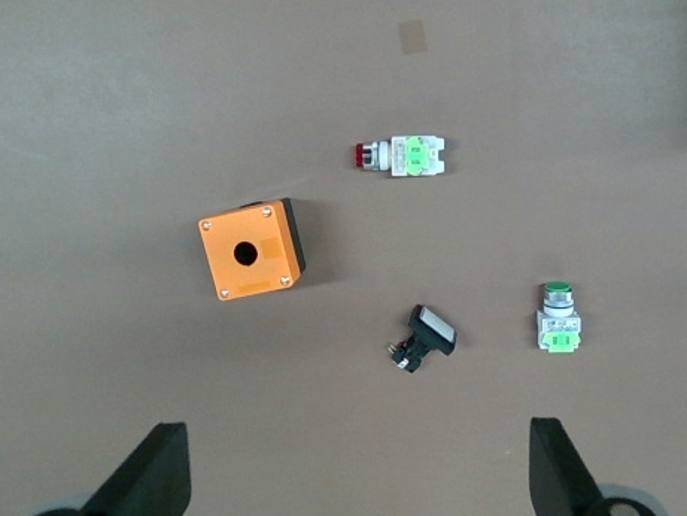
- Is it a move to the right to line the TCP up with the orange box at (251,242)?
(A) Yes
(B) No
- B
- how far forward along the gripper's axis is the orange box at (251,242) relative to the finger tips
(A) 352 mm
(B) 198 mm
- A
